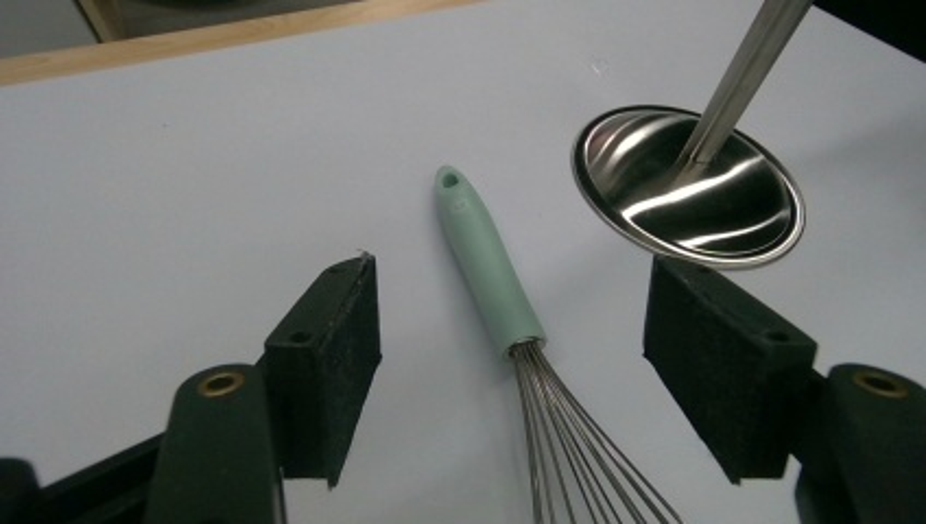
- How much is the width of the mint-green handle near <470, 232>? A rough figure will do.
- Approx. 2 cm.
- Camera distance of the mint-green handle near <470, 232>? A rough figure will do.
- Approx. 24 cm.
